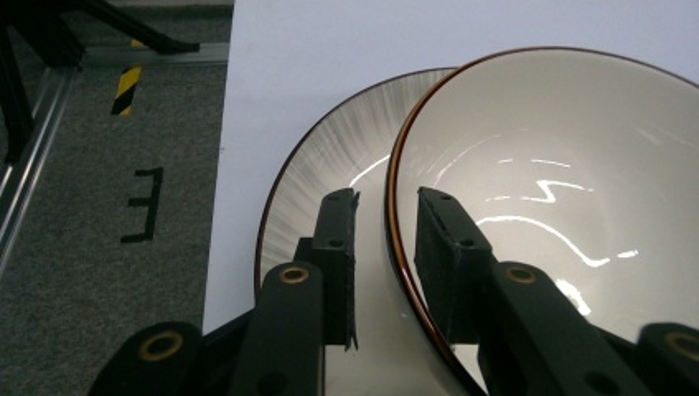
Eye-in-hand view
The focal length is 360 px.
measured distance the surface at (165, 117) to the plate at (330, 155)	986 millimeters
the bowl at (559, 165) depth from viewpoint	130 millimeters
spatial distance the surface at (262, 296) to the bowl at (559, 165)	116 millimeters
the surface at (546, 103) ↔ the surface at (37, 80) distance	1371 millimeters
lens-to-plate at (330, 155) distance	153 millimeters
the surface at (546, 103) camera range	113 millimeters
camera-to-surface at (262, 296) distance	66 millimeters
